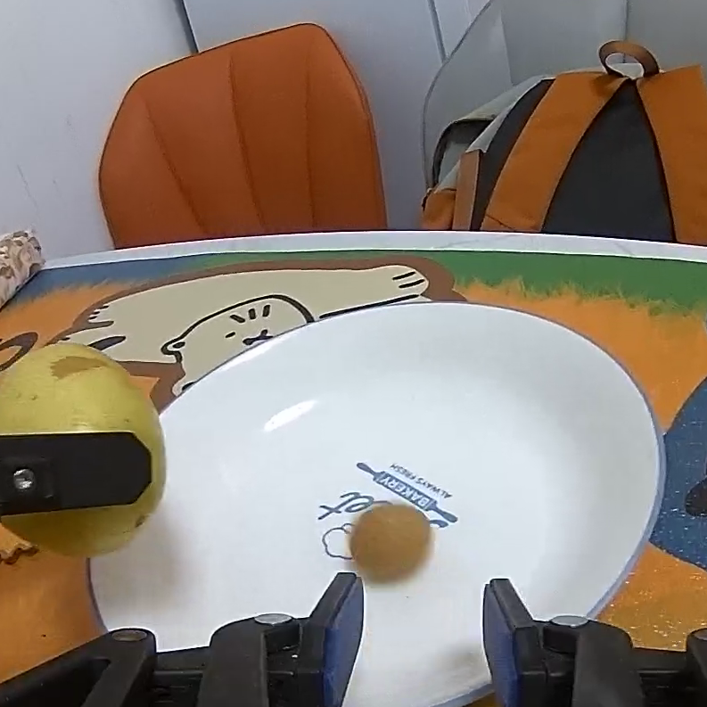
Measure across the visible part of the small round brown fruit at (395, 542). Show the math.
Physical span ~ 2.8 cm
Edges: (349, 542), (431, 542)
Apparent span = 431 - 349 = 82 px
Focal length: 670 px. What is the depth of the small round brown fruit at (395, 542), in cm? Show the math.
Distance = focal length * physical span / apparent span = 670 * 2.8 / 82 = 22.9 cm
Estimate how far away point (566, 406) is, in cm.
25.1
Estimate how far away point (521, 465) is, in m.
0.25
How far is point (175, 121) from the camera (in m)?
0.98
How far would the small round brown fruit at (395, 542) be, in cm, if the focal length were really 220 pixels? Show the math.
Distance = focal length * physical span / apparent span = 220 * 2.8 / 82 = 7.5 cm
